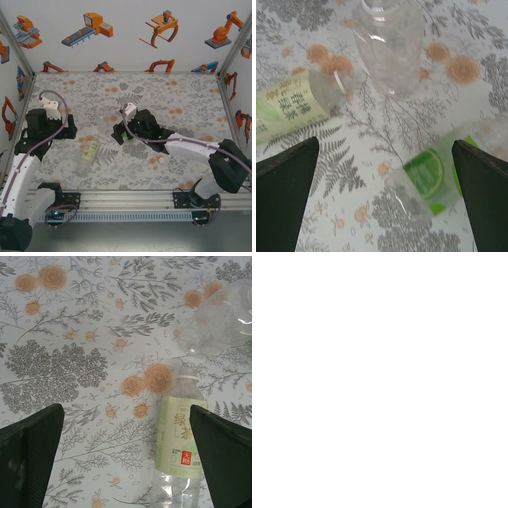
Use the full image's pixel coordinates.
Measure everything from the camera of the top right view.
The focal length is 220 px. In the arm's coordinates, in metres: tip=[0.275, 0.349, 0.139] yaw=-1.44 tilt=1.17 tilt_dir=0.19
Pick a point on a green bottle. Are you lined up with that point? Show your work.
Green bottle: at (431, 178)
Where the gripper would land if lowered vertically: (400, 162)
Offset right in the picture ≈ 0.033 m
Offset up in the picture ≈ -0.020 m
Picture right, in the arm's axes = (cos(yaw), sin(yaw)) = (cos(-1.44), sin(-1.44)) = (0.130, -0.991)
Picture up, in the arm's axes = (-sin(yaw), cos(yaw)) = (0.991, 0.130)
Move = offset right × picture right + offset up × picture up = 0.033 × (0.130, -0.991) + (-0.020) × (0.991, 0.130) = (-0.016, -0.035) m
Goal = tip + move = (0.275, 0.349) + (-0.016, -0.035) = (0.259, 0.314) m
Length of the move = √((-0.016)² + (-0.035)²) = 0.038 m
Lined up (within 0.02 m)? 0.038 ≥ 0.02, so no
